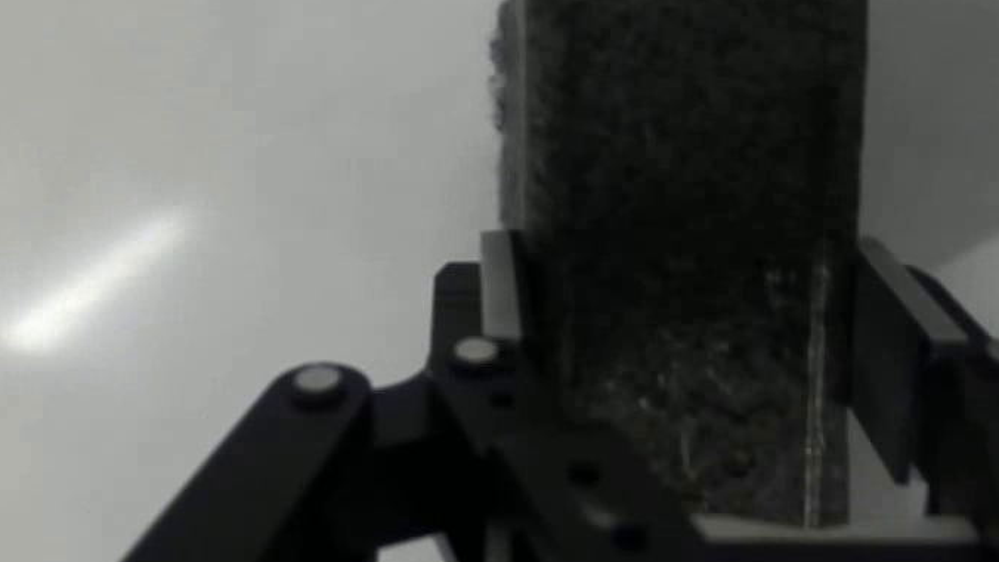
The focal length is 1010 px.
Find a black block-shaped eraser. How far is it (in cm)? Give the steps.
Pixel: (690, 127)
Opposite edges: (519, 241), (853, 241)
Apparent span = 853 − 519 = 334 px
True span ≈ 4.9 cm
Distance from the camera = focal length × true span / apparent span = 1010 × 4.9 / 334 = 14.8 cm
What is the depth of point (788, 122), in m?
0.147
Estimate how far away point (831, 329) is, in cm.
14.9
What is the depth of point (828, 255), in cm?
14.8
